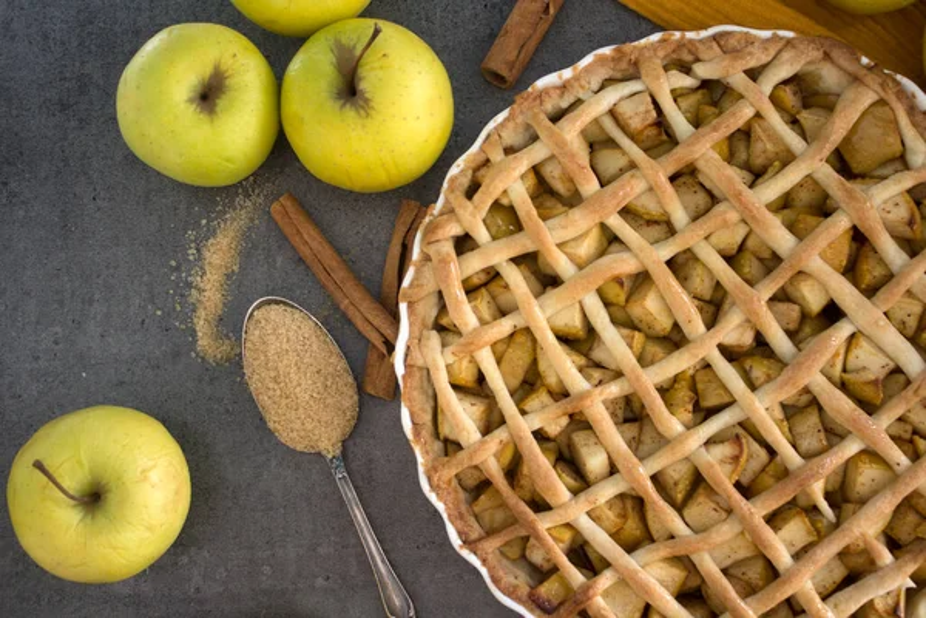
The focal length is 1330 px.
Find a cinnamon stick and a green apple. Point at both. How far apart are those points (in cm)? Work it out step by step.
Cinnamon stick: at (389, 300), depth ≈ 54.9 cm
Green apple: at (99, 493), depth ≈ 51.4 cm
Difference across the image ≈ 13.3 cm
Depth difference = 54.9 - 51.4 = 3.5 cm
Distance = √(difference across the image² + depth difference²) = √(13.3² + 3.5²) = 13.8 cm
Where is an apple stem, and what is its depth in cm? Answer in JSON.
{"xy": [360, 57], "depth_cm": 49.6}
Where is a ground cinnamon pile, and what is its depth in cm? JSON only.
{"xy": [219, 277], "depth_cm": 55.9}
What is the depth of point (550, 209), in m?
0.48
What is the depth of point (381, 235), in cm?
55.6
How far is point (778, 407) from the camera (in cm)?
46.8
